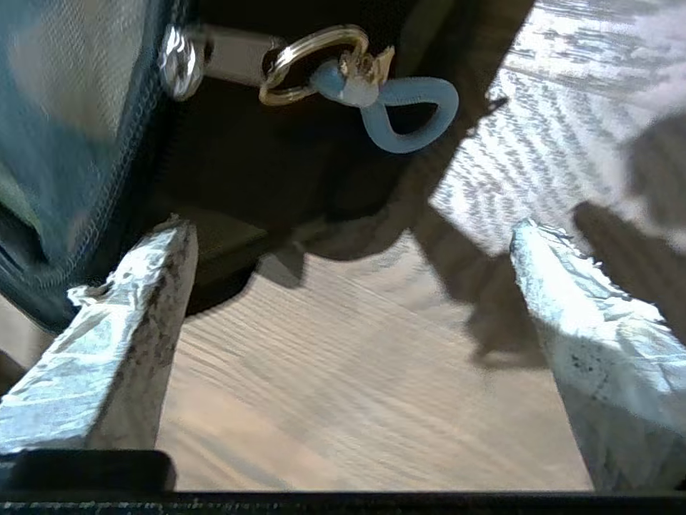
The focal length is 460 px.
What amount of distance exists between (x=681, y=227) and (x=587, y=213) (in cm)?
3.5

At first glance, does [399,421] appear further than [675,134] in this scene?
Yes

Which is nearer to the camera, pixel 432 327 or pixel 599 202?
pixel 599 202

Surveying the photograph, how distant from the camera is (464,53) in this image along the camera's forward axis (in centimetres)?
21.4

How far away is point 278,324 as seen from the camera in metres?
0.299

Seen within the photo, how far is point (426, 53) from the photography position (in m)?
0.216

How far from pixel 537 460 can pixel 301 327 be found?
0.150 m

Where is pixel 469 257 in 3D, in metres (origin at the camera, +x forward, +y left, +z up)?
(0.236, -0.063, 0.000)

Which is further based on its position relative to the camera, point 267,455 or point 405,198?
point 267,455

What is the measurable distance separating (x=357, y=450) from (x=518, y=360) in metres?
0.122

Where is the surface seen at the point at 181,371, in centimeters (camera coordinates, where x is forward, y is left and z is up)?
(35.2, 12.7, -8.9)

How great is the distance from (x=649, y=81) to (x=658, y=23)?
0.021 m

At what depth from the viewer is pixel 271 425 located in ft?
1.069

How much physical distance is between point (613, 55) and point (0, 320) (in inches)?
22.31

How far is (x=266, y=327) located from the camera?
305 millimetres

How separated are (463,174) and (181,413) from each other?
288 millimetres

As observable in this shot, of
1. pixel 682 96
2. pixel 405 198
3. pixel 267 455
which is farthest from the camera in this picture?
pixel 267 455

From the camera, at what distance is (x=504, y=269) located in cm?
23.0

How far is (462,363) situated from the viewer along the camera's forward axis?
0.251 meters

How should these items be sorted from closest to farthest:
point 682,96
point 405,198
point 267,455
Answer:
point 682,96, point 405,198, point 267,455

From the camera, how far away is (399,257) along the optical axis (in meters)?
0.252

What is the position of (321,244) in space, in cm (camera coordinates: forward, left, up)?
(27.2, 1.3, 0.7)

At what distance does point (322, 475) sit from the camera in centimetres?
31.7
